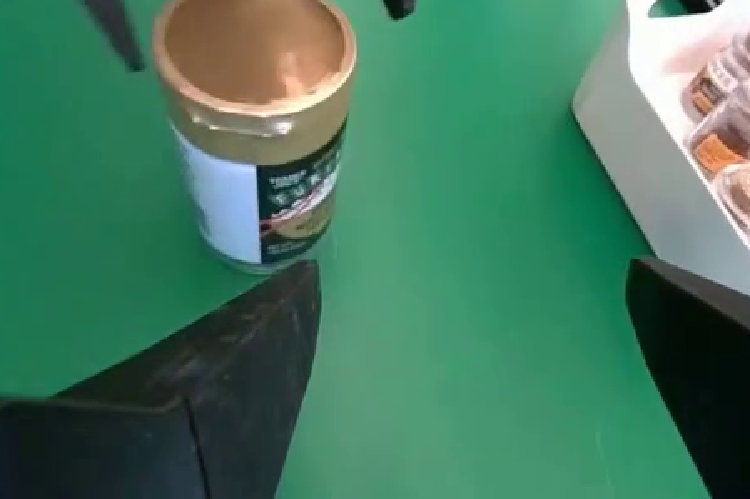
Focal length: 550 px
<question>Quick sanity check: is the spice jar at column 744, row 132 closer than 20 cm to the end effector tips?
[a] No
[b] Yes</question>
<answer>[a]</answer>
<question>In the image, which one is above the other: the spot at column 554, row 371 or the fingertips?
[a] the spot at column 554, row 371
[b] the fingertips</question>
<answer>[b]</answer>
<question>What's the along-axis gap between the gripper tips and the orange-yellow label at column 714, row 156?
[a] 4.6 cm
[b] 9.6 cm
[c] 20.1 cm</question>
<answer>[c]</answer>
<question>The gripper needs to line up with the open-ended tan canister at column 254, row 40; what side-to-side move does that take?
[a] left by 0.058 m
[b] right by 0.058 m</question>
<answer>[a]</answer>
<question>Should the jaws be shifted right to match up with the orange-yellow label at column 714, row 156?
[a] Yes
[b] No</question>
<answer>[a]</answer>
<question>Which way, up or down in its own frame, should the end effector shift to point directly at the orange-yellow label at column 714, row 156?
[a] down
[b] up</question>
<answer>[a]</answer>
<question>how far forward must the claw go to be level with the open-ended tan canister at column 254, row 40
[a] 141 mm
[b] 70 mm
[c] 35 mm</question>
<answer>[b]</answer>
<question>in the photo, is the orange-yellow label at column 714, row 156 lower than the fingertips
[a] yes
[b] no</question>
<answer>[b]</answer>
